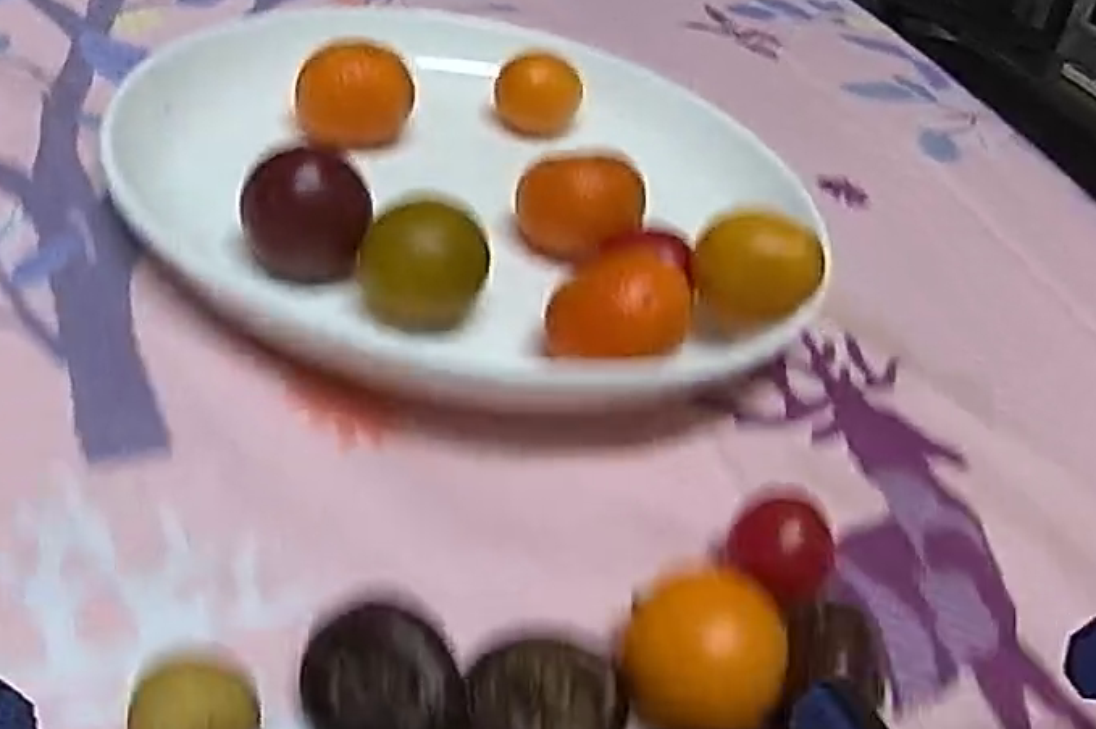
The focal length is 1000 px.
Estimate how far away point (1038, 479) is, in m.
0.302
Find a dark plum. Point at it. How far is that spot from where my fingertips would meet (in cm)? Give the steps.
Where the fingertips would meet: pixel (409, 684), depth ~ 13.1 cm
Dark plum: pixel (305, 215), depth ~ 28.4 cm
Ahead = object depth - fingertip depth = 28.4 - 13.1 = 15.3 cm
Right of the fingertips ~ -3.0 cm
Down from the fingertips ~ -9.6 cm
Distance = sqrt(ahead**2 + right**2 + down**2) = sqrt(15.3**2 + (-3.0)**2 + (-9.6)**2) = 18.3 cm
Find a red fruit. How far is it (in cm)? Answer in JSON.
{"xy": [782, 545], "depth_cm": 23.1}
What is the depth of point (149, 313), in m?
0.282
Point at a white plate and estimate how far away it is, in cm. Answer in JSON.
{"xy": [184, 171], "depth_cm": 33.1}
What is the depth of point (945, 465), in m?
0.298
